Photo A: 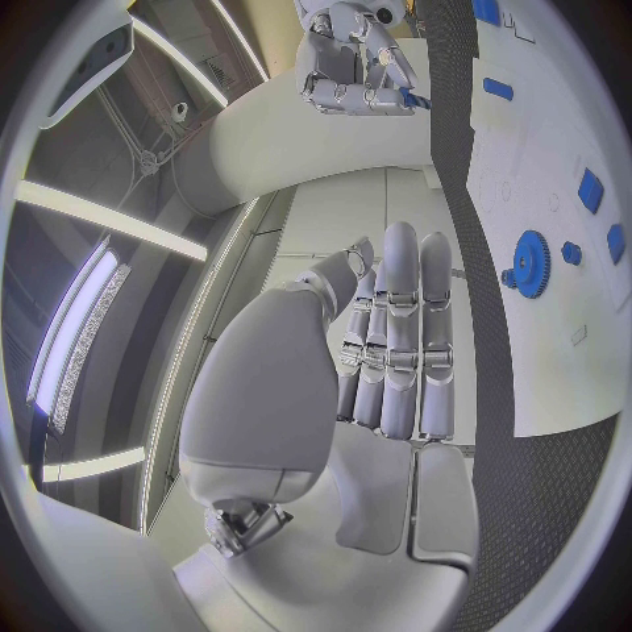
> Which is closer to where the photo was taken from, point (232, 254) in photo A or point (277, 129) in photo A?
Point (277, 129) in photo A.
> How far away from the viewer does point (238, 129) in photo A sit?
982 millimeters.
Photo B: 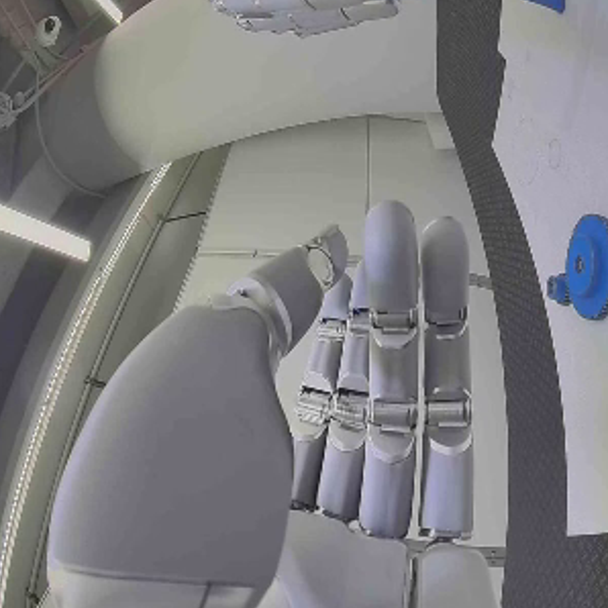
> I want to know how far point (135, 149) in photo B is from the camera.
1373 millimeters.
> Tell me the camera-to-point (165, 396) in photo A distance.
1032 millimeters.
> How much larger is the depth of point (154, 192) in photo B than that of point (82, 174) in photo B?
440 millimeters.
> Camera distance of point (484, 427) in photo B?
927 millimeters.
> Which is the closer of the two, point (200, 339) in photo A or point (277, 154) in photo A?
Point (277, 154) in photo A.
